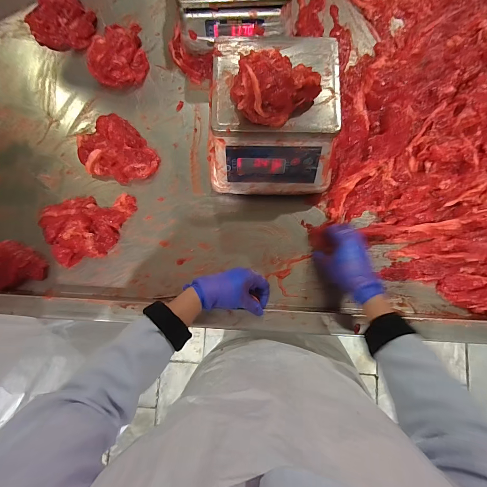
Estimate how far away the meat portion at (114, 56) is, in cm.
62.5
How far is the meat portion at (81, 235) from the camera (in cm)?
55.8
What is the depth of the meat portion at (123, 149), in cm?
58.8
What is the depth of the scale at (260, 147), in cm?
51.5
